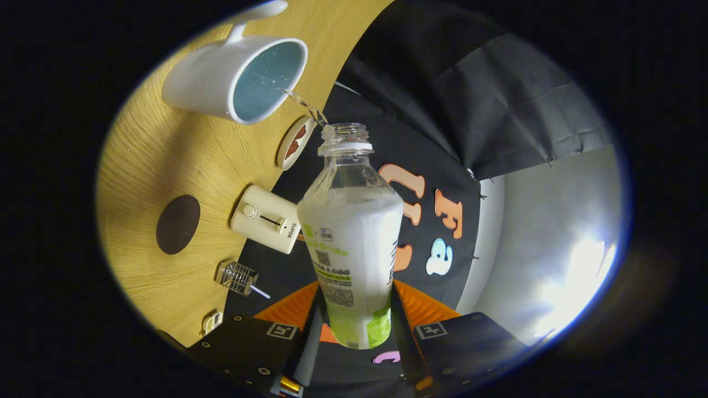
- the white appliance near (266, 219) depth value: 332 mm
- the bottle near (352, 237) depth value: 81 mm
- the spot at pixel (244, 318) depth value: 62 mm
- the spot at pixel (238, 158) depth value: 228 mm
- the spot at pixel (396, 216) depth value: 88 mm
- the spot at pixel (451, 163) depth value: 1194 mm
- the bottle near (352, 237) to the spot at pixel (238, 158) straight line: 256 mm
